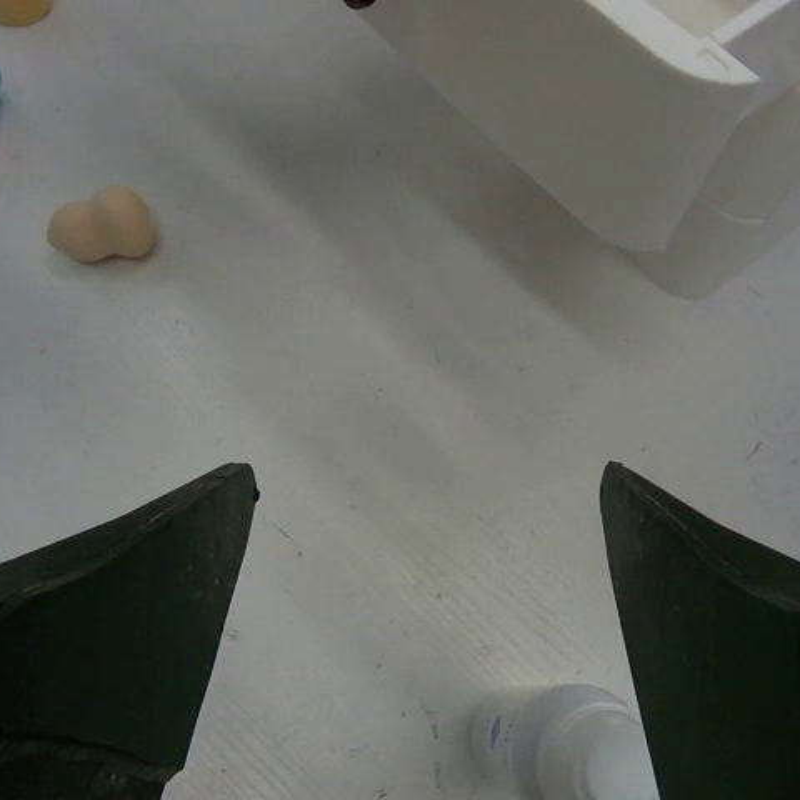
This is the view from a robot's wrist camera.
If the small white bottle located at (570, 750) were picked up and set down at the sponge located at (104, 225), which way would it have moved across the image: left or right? left
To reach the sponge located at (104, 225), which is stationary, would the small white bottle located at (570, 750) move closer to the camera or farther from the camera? farther
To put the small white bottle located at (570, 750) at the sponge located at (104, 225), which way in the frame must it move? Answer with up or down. up
